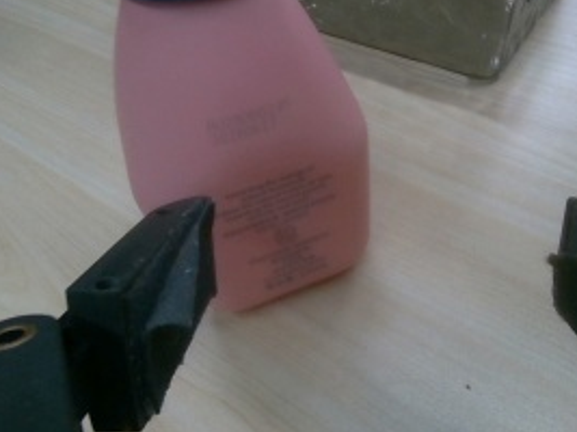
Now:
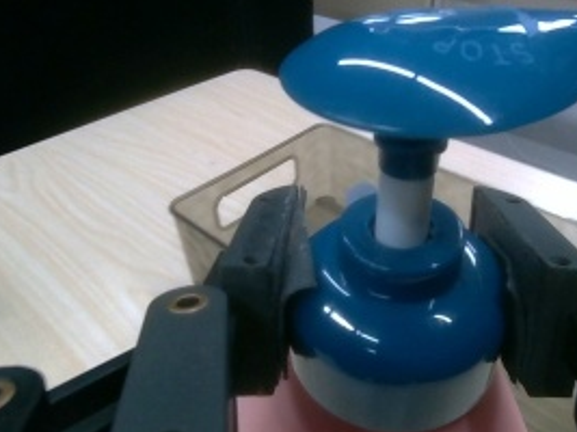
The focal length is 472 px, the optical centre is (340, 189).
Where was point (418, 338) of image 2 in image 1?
moved
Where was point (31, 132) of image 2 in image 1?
out of view
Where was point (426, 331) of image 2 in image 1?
moved
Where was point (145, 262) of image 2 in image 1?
out of view
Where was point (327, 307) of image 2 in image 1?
moved
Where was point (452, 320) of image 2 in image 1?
out of view
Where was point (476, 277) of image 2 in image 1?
on the gripper
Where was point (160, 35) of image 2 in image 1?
out of view
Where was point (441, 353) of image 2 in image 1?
moved
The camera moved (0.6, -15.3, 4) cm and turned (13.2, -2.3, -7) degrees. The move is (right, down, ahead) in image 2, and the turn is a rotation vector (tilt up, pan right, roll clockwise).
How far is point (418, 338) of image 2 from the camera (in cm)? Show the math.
In image 1: it moved, so can't triangulate
Depth ≈ 7.2 cm
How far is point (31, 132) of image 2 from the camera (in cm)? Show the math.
In image 1: out of view, so can't triangulate
Depth ≈ 101.8 cm
